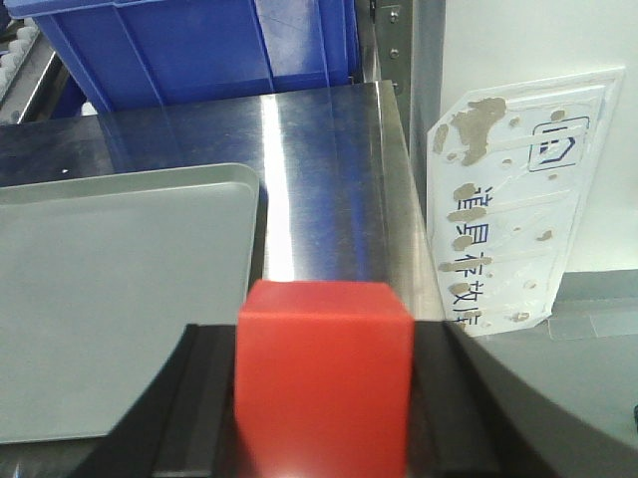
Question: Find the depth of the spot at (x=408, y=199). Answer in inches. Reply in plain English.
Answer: The image puts the spot at (x=408, y=199) at a depth of 16.1 inches.

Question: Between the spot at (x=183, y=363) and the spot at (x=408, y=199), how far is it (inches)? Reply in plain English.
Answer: The straight-line distance between the spot at (x=408, y=199) and the spot at (x=183, y=363) is 12.9 inches.

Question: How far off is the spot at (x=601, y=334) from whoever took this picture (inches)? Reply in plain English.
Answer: As far as I can tell, the spot at (x=601, y=334) is 45.4 inches from the camera.

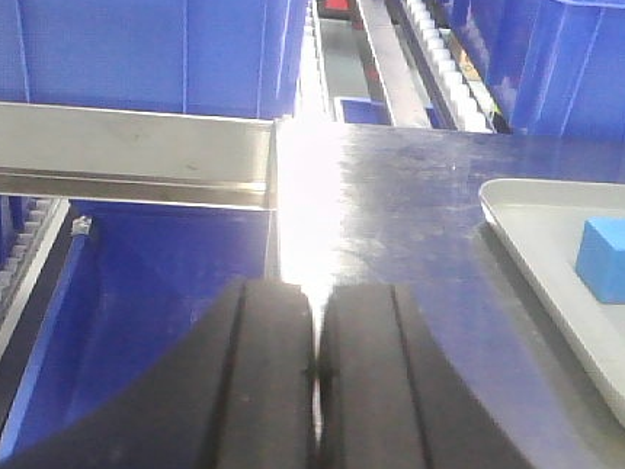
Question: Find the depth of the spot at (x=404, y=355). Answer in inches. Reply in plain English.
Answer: The image puts the spot at (x=404, y=355) at a depth of 4.0 inches.

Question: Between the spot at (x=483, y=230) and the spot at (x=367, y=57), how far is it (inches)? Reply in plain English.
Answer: The straight-line distance between the spot at (x=367, y=57) and the spot at (x=483, y=230) is 14.8 inches.

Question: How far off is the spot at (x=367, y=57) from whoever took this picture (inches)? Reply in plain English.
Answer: As far as I can tell, the spot at (x=367, y=57) is 31.1 inches from the camera.

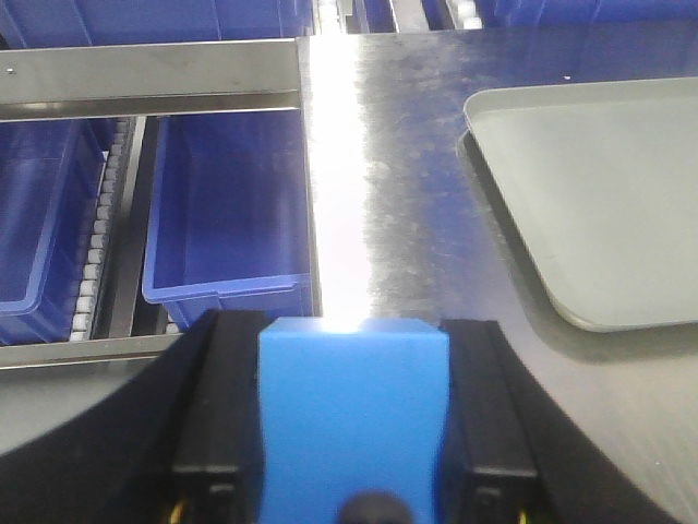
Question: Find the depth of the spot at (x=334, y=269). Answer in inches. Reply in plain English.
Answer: The image puts the spot at (x=334, y=269) at a depth of 13.9 inches.

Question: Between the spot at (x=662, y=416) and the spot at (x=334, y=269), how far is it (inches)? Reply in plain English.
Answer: The straight-line distance between the spot at (x=334, y=269) and the spot at (x=662, y=416) is 8.0 inches.

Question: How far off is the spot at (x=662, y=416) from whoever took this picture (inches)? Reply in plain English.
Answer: As far as I can tell, the spot at (x=662, y=416) is 11.6 inches from the camera.

